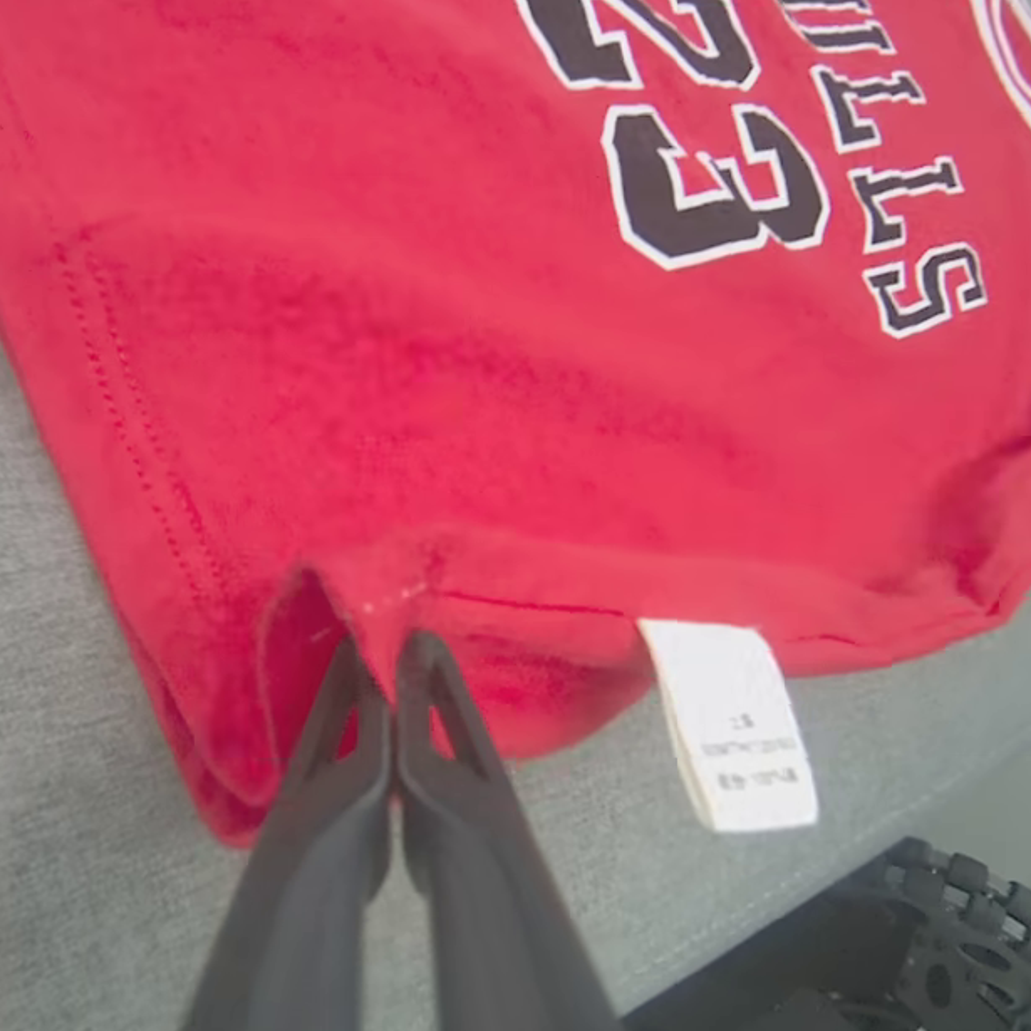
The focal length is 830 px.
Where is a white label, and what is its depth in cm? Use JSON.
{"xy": [728, 726], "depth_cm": 11.5}
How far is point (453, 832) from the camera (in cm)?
7.3
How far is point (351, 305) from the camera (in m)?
0.156
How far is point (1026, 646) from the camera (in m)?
0.256
